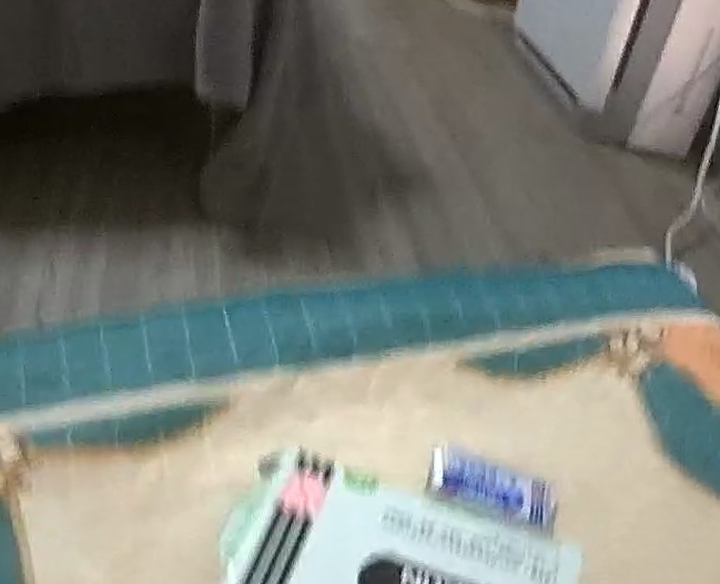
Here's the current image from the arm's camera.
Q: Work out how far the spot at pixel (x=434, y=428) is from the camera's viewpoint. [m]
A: 0.299 m
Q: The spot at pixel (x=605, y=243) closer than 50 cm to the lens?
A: no
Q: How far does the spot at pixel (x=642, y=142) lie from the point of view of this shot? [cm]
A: 109.3 cm
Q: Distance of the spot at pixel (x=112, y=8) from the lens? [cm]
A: 60.4 cm
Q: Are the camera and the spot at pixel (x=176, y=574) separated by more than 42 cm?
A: no
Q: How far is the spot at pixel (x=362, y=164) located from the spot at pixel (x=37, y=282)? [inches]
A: 17.1 in
